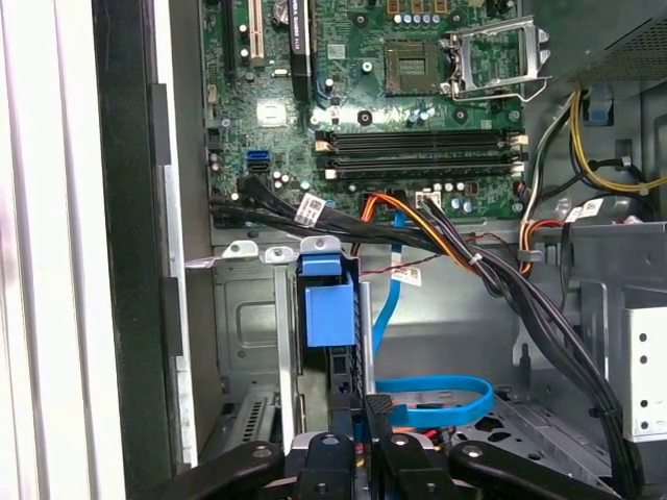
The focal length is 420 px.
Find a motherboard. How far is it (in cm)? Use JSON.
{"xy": [327, 103], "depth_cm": 31.9}
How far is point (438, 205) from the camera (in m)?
0.298
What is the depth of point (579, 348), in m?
0.231
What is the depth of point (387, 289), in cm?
34.4
